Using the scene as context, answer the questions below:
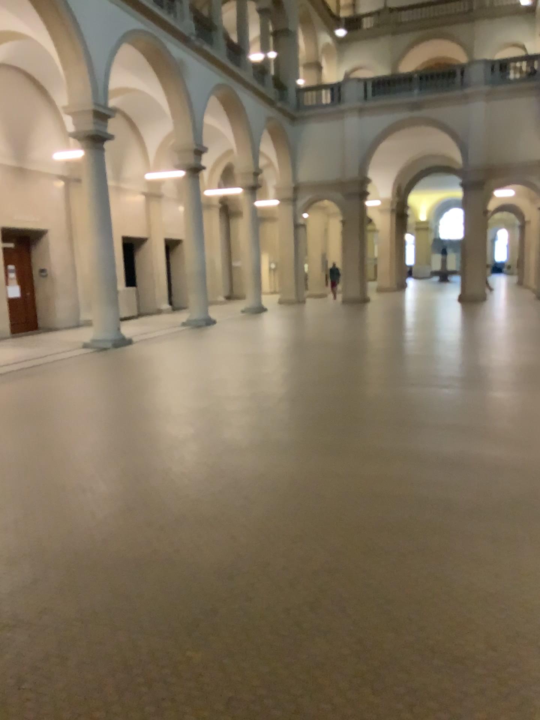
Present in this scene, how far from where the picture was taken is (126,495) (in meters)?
4.04

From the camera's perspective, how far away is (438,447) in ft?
15.8

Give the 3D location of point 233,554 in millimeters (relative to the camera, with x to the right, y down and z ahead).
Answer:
(-190, 1083, 3184)

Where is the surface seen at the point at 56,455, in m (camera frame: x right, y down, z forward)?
(-1.73, 0.84, 4.82)

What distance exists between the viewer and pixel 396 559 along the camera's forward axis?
3.07 m

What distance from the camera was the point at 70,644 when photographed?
2465 millimetres

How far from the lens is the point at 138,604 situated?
8.98 feet

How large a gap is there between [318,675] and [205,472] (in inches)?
89.8

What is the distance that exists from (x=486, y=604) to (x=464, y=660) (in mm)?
427

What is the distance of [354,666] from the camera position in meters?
2.28

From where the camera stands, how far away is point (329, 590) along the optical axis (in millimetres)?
2803

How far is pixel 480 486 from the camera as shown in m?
3.99

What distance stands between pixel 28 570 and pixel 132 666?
41.3 inches

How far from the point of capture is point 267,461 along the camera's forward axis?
4.62 meters

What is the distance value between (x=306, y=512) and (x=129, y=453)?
71.1 inches

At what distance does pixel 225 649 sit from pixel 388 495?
1819 mm

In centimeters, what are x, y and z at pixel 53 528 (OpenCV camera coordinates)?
(-129, 106, 356)
